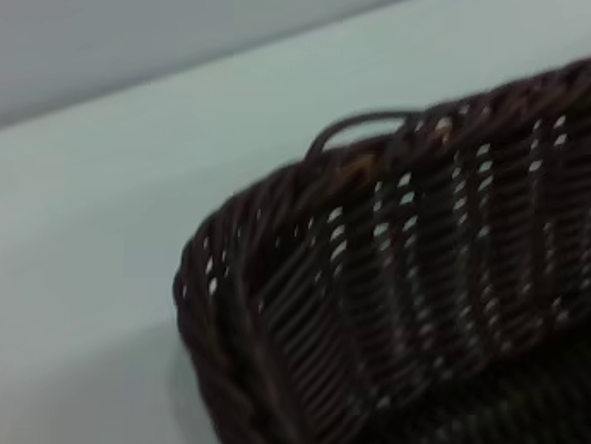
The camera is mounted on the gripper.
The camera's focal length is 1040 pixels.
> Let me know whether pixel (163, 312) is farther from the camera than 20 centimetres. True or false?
True
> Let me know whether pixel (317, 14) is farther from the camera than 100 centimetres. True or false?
False
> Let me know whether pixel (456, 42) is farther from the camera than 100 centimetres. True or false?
False
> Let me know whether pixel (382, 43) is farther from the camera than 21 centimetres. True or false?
True
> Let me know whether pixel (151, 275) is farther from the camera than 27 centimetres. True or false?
True
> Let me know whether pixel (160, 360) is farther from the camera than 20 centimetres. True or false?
True
